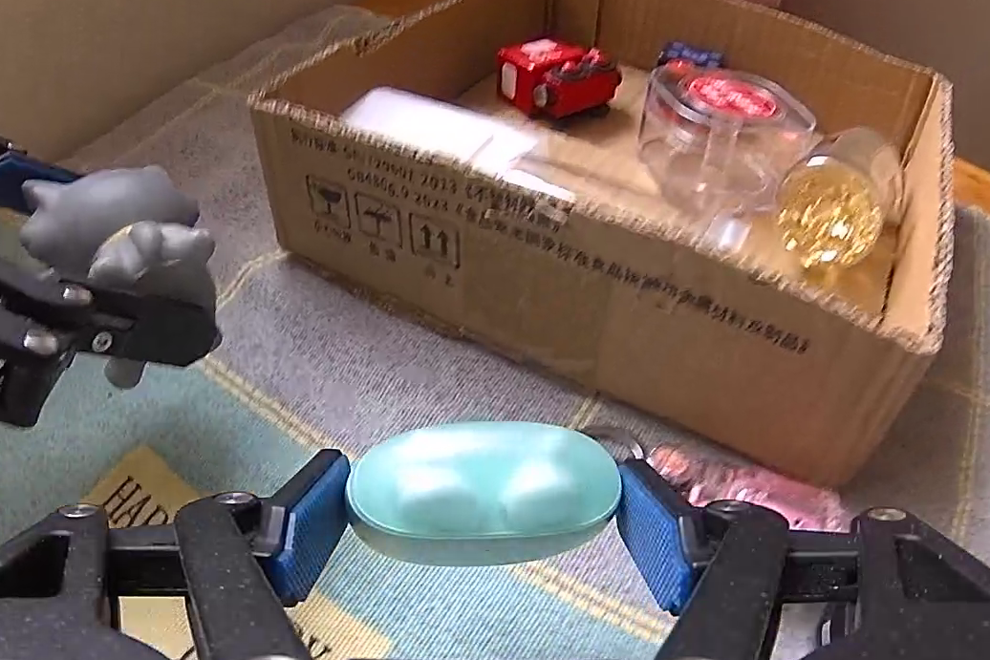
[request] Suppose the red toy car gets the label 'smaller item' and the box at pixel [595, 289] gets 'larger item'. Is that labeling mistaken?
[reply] No
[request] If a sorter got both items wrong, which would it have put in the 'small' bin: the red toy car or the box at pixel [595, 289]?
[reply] The box
